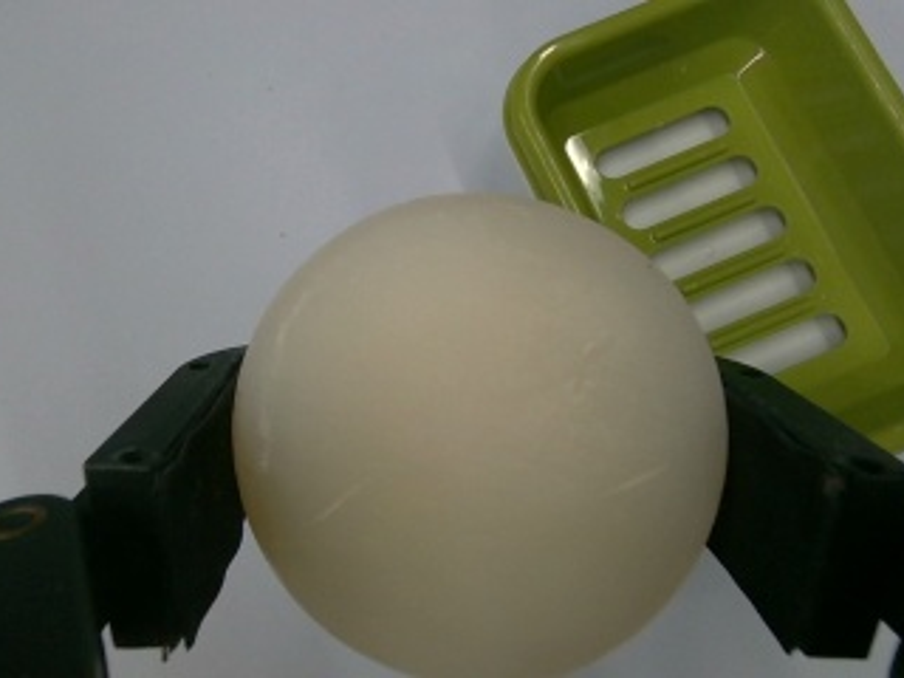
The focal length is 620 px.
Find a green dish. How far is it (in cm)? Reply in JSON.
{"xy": [800, 176], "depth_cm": 17.5}
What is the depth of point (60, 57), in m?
0.21
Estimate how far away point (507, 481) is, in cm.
7.5
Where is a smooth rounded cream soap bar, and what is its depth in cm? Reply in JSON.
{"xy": [481, 436], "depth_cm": 7.5}
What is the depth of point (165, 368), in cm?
19.1
